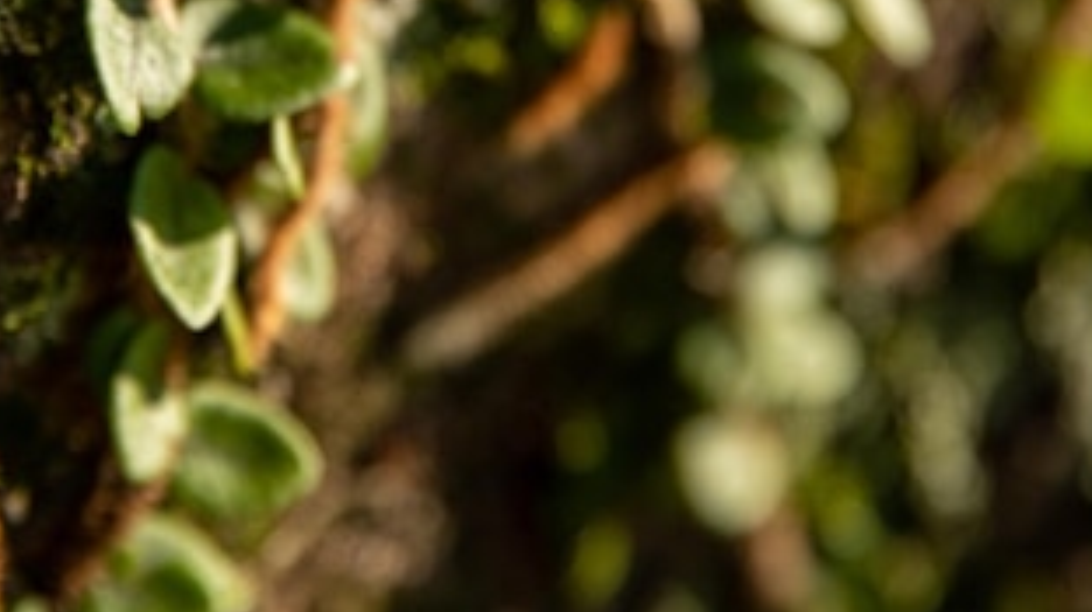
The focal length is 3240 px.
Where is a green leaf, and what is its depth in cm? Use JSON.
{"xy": [183, 236], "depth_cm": 25.5}
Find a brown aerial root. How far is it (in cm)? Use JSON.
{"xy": [327, 120], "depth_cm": 26.6}
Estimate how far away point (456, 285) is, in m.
0.30
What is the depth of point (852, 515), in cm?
34.0
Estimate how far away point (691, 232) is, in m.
0.32
